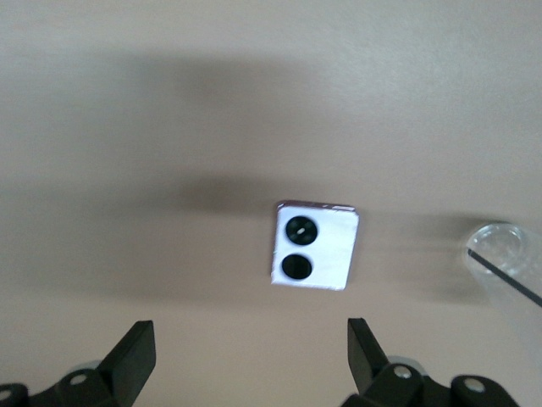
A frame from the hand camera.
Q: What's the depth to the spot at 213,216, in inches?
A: 12.8
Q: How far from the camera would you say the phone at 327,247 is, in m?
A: 0.320
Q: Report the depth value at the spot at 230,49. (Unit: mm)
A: 267
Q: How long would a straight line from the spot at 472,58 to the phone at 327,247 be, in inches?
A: 7.9
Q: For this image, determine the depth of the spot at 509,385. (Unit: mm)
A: 386
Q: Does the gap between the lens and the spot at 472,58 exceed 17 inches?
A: no
